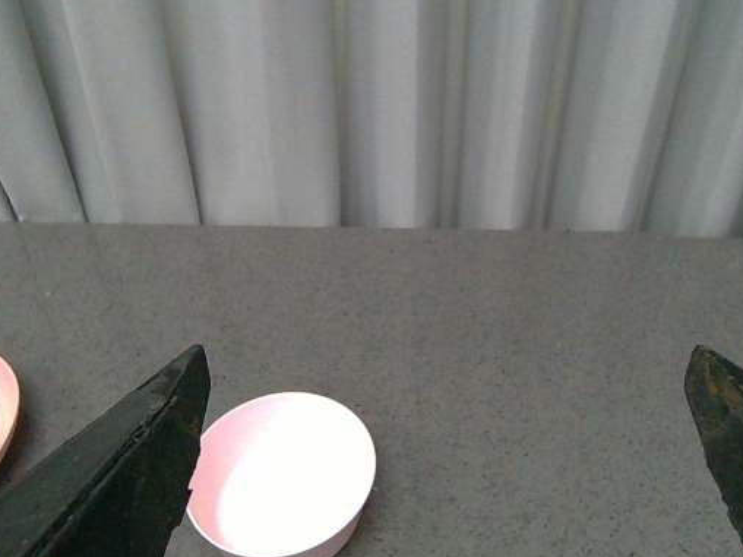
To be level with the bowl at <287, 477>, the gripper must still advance 19.5 centimeters.
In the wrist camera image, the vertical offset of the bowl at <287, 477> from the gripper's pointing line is 29.2 centimeters down.
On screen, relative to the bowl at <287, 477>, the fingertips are higher.
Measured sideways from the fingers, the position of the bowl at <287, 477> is 8.1 centimeters to the left.
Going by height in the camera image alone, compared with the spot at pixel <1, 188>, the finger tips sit lower.
